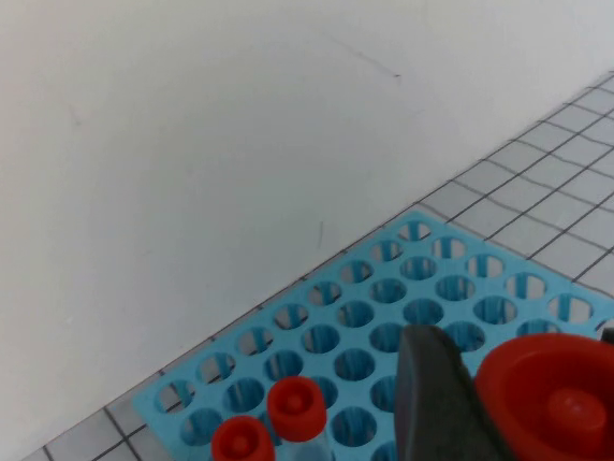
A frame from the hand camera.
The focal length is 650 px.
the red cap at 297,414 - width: 3.0cm.
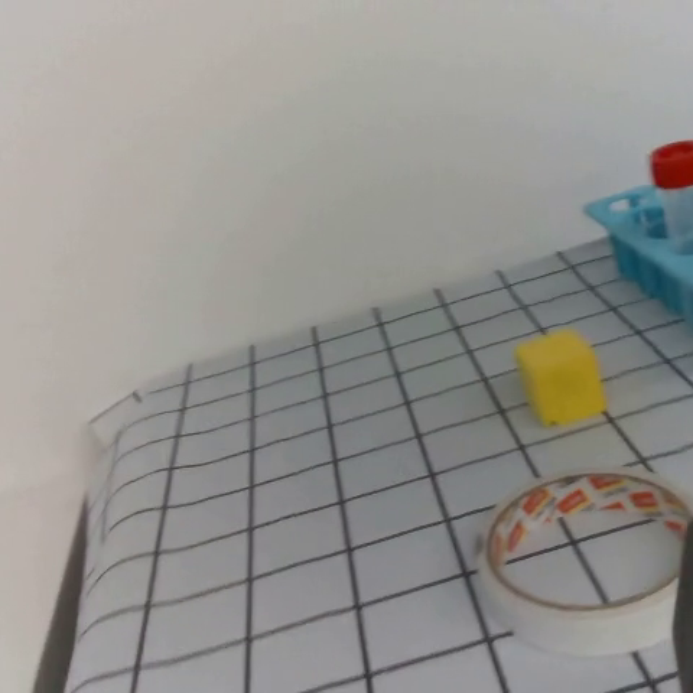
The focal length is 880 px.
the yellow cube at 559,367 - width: 4.0cm.
